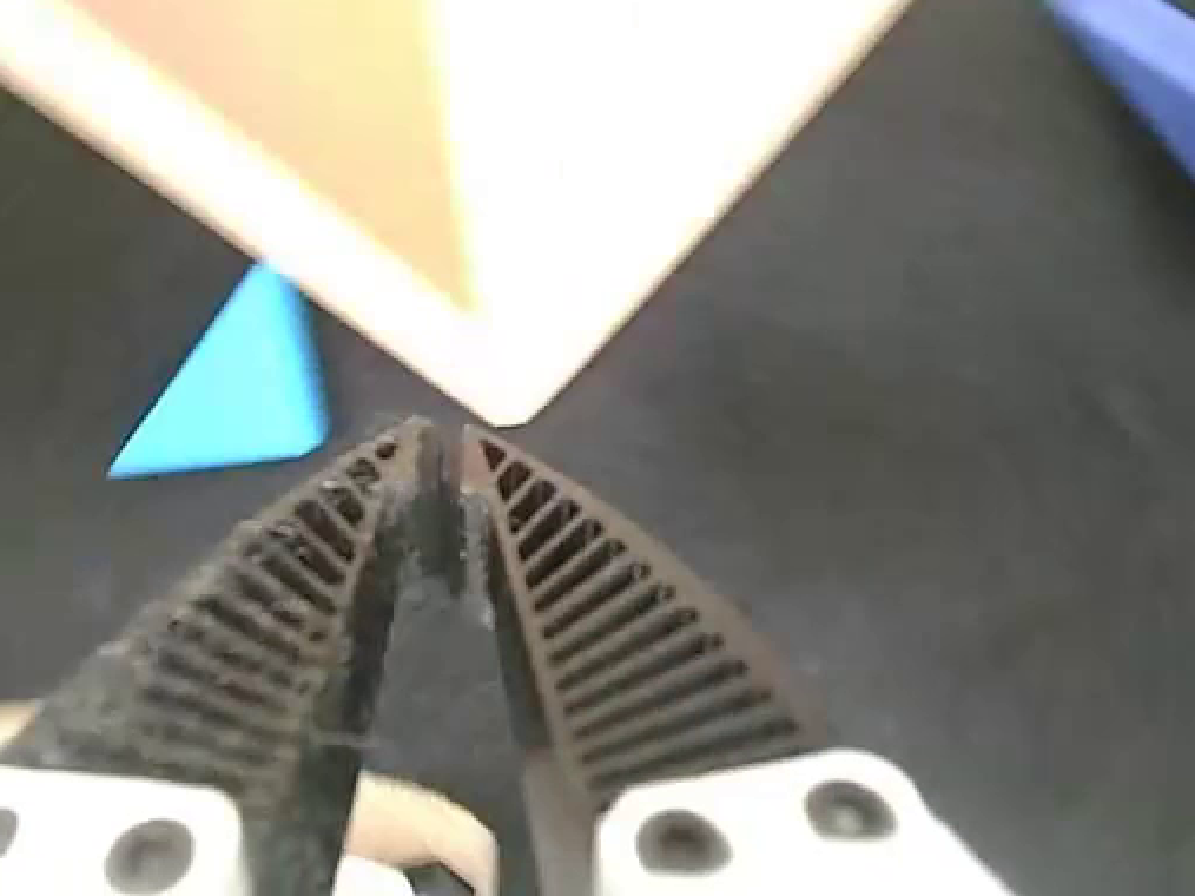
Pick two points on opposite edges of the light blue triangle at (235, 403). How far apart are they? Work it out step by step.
Physical span ~ 2.5 cm
Edges: (181, 366), (307, 454)
Span in the image = sqrt((307 - 181)**2 + (454 - 366)**2) = 154 px
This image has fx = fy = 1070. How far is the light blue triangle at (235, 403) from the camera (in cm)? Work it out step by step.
Distance = focal length * physical span / span in the image = 1070 * 2.5 / 154 = 17.4 cm
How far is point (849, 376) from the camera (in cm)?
18.4
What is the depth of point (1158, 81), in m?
0.163
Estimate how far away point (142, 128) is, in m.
0.166
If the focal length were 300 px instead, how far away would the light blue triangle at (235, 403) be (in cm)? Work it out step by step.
Distance = focal length * physical span / span in the image = 300 * 2.5 / 154 = 4.9 cm
